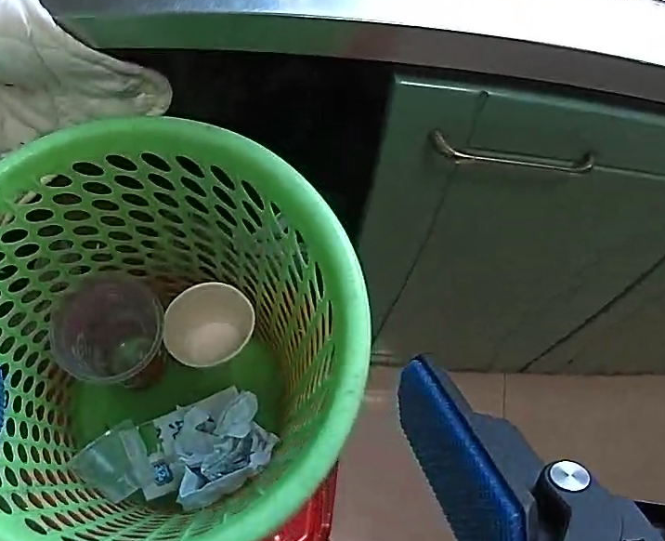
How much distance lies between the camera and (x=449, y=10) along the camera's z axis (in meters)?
0.309

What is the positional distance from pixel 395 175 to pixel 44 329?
0.990 ft

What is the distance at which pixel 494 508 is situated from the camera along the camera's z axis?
0.262 feet

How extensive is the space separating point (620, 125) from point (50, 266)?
1.403 feet

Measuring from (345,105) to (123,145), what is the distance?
6.34 inches

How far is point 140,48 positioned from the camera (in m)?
0.320

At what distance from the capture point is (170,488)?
1.378ft

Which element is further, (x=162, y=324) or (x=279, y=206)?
(x=162, y=324)

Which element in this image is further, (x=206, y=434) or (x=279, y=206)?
(x=206, y=434)

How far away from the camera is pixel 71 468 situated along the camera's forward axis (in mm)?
400

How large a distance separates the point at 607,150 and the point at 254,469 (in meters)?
0.354

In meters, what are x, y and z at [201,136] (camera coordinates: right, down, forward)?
(-0.078, -0.081, 0.331)

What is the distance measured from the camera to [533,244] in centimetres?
52.1

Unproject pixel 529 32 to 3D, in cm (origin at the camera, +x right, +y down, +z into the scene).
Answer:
(12.4, -13.5, 30.8)

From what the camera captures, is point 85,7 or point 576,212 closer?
point 85,7

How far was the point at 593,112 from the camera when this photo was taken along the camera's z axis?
0.353 meters

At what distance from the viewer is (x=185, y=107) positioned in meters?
0.406

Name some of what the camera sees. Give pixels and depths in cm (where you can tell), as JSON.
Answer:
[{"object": "small white paper cup", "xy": [209, 322], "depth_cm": 42.1}, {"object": "clear plastic cup", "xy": [107, 326]}, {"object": "green perforated basket", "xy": [293, 229], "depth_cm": 33.2}]
